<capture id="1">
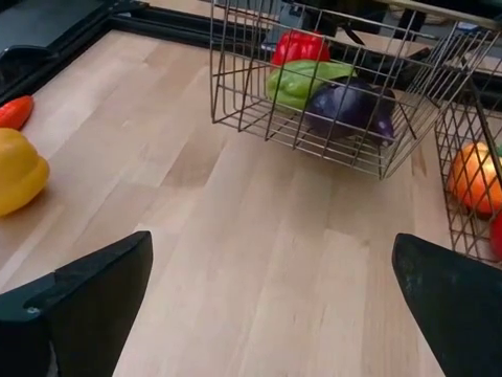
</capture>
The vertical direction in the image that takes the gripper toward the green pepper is up.
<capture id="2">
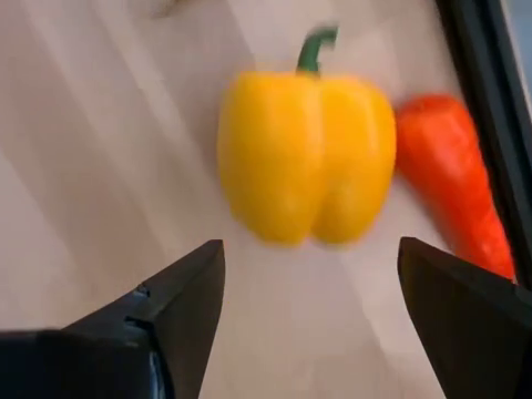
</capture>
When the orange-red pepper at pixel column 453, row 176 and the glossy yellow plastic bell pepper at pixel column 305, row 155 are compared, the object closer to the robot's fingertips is the glossy yellow plastic bell pepper.
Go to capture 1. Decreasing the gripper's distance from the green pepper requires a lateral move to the right.
